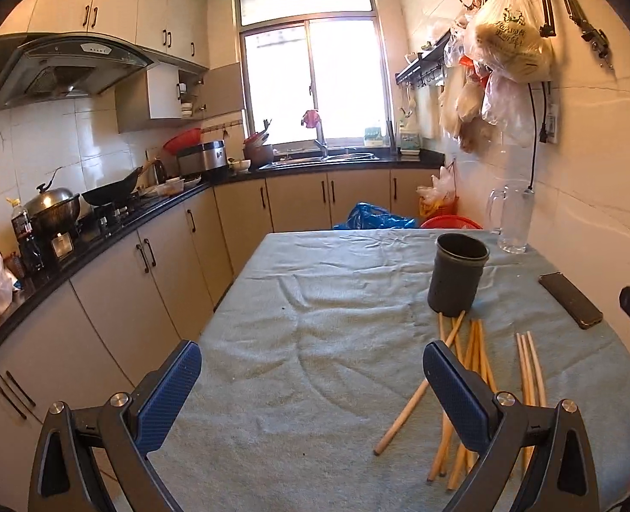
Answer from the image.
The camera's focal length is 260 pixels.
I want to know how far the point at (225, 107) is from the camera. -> 180.8 cm
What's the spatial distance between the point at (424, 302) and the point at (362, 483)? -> 28.9 cm
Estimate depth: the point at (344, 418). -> 22.6 cm
